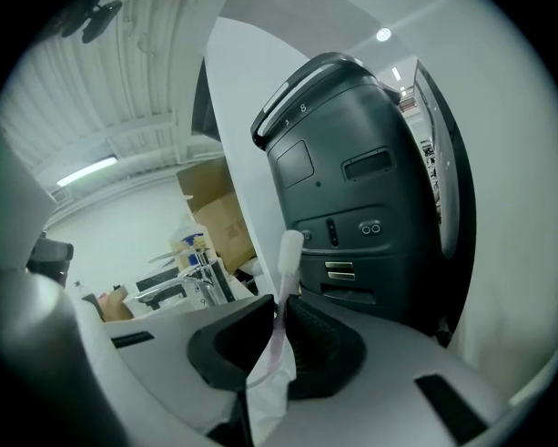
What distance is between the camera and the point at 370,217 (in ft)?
1.046

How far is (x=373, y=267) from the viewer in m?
0.338

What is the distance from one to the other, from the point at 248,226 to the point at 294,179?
411 millimetres

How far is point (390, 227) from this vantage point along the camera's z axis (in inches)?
11.39

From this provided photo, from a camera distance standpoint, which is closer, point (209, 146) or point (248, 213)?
point (248, 213)

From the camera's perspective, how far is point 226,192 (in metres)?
0.902

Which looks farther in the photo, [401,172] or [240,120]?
[240,120]

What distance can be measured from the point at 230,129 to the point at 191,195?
1.480ft

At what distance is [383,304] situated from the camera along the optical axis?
0.329 meters

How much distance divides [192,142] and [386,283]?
3.047m

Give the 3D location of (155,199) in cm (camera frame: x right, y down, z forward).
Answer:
(-271.2, -52.0, 239.5)

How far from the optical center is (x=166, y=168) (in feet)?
7.987

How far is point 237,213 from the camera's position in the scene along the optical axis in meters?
0.920

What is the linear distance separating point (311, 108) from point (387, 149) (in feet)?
0.826

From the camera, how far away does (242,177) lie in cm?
71.6

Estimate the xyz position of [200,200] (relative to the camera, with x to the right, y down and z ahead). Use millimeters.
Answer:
(-491, -143, 790)

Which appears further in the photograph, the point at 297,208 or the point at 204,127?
the point at 204,127

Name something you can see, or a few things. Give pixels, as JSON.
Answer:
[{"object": "toothbrush", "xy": [289, 254]}]
